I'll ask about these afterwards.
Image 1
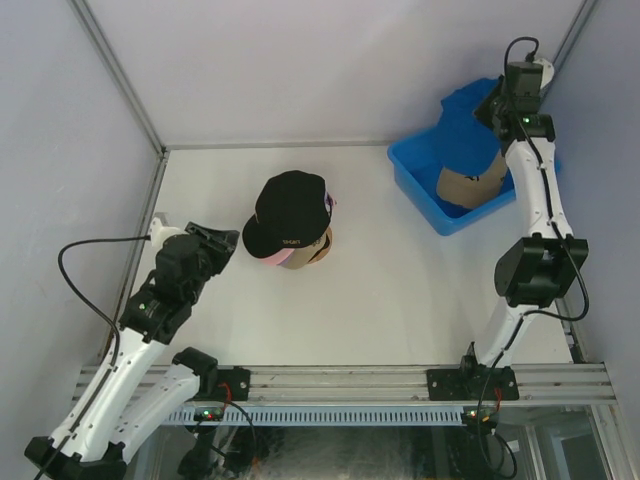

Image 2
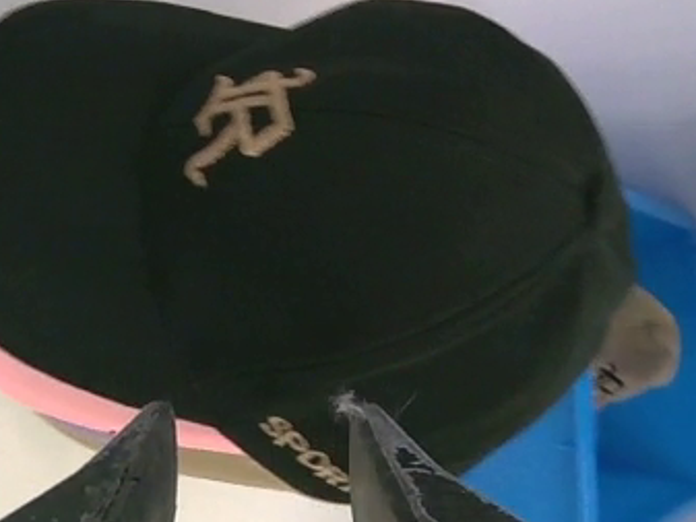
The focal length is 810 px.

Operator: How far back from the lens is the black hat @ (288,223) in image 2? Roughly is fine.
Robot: About 246 millimeters.
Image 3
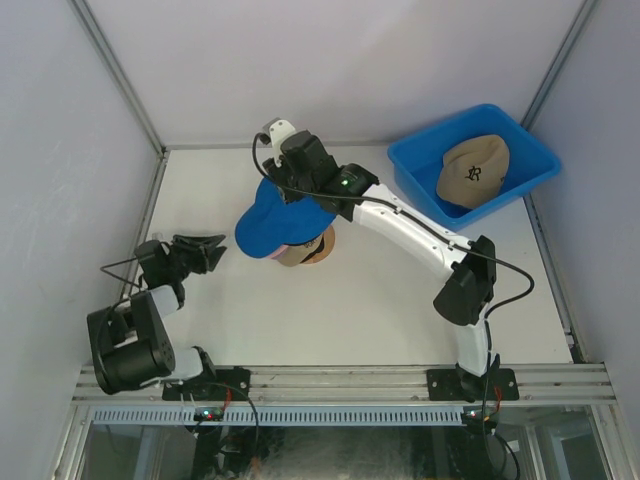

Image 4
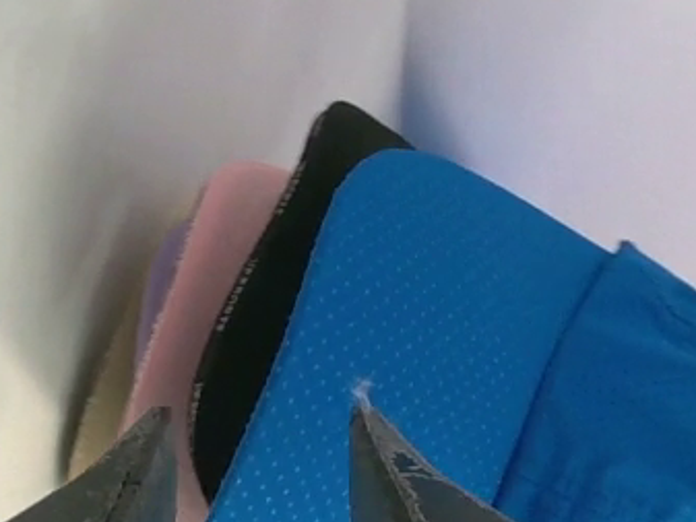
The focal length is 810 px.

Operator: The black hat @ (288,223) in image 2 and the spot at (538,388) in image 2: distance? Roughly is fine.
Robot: It comes to 98 millimeters.
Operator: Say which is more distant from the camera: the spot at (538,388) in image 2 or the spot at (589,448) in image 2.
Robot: The spot at (589,448) in image 2 lies farther out.
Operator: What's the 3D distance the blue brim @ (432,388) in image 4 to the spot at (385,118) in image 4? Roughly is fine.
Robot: Around 507 millimeters, point to point.
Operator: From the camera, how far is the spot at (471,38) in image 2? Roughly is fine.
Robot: Roughly 270 millimeters.
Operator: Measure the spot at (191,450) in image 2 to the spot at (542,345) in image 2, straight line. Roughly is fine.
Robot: Somewhere around 139 millimeters.
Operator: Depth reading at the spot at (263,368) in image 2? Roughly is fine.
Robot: It's roughly 259 millimeters from the lens.
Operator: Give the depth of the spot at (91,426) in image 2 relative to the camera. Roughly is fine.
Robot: It's 293 millimeters away.
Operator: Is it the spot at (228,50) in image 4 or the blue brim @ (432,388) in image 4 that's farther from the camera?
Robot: The spot at (228,50) in image 4 is further away.
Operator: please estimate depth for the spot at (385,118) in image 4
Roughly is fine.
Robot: It's roughly 696 millimeters from the lens.
